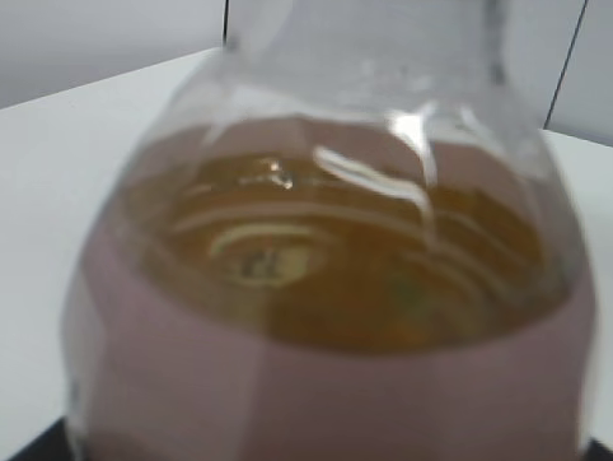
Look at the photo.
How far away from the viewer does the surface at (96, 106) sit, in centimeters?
roughly 50.7 centimetres
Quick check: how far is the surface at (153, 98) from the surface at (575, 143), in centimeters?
roughly 37.7 centimetres
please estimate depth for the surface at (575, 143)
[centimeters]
roughly 56.9 centimetres
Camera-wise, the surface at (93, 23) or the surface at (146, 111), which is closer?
the surface at (146, 111)
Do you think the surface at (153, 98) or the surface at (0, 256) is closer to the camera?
the surface at (0, 256)
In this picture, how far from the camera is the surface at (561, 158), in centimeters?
roughly 53.5 centimetres
